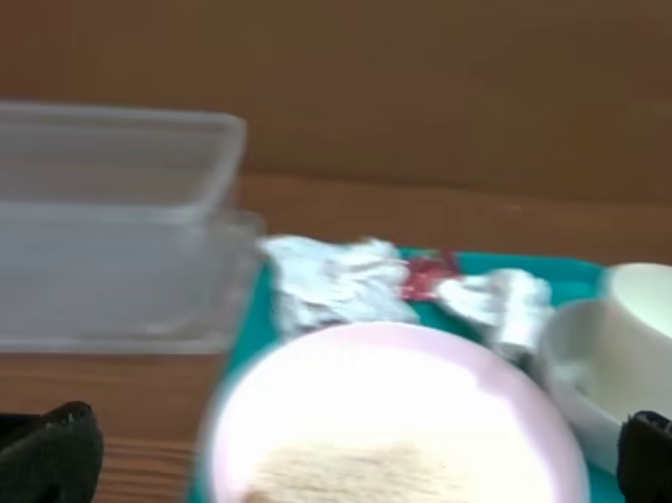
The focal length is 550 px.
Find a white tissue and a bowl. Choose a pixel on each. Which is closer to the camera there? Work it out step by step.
White tissue: at (336, 281), depth ~ 37.8 cm
Bowl: at (366, 375), depth ~ 32.3 cm
Compare the depths: 32.3 < 37.8
Answer: bowl
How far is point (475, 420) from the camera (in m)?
0.302
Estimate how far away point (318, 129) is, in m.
0.594
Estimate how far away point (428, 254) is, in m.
0.446
